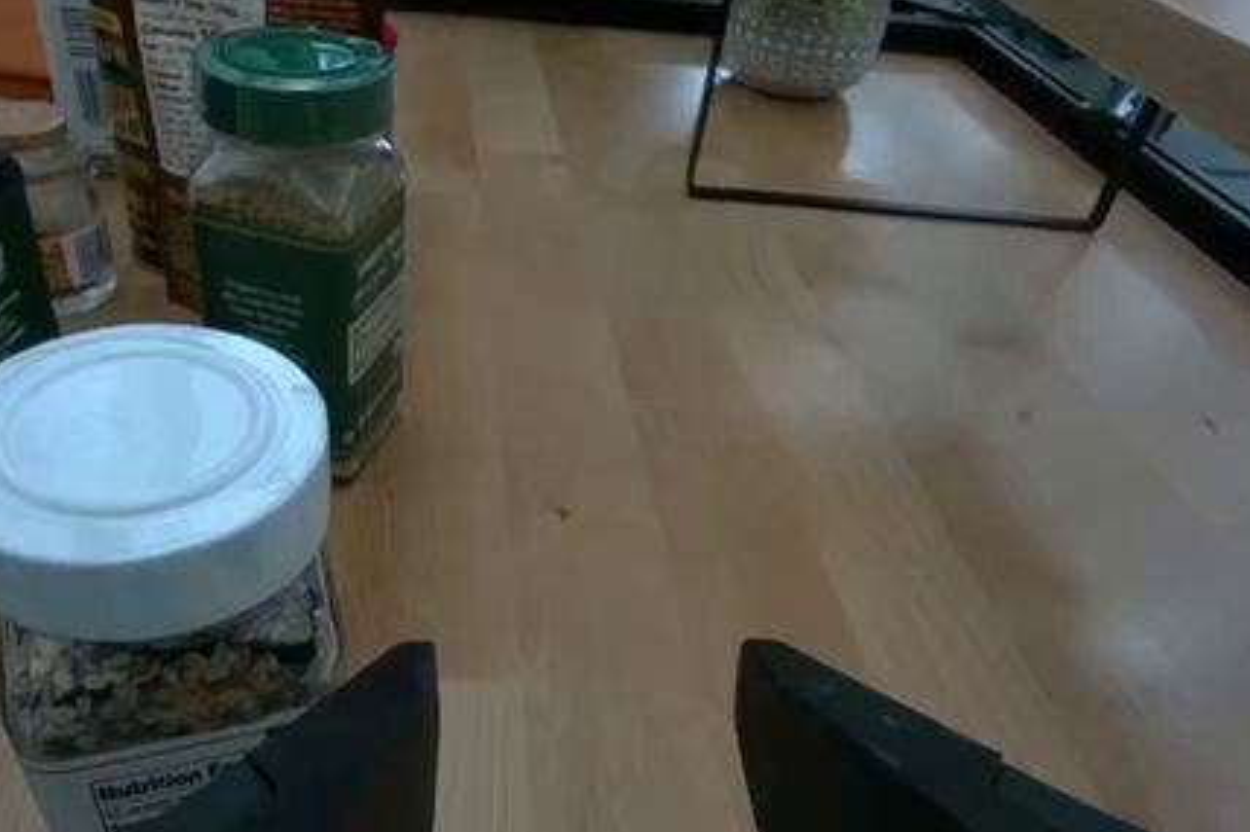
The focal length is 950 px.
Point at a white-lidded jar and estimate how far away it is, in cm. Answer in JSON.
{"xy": [129, 445], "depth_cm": 10.7}
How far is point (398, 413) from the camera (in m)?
0.295
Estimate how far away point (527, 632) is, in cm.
23.4
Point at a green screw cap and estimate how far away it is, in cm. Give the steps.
Location: (299, 80)
Endpoints: (202, 87), (389, 87)
Size in pixels = 389 - 202 = 187 px
True size ≈ 4.1 cm
Distance = focal length · true size / size in pixels = 950 · 4.1 / 187 = 20.8 cm
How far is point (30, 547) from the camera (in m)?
0.095
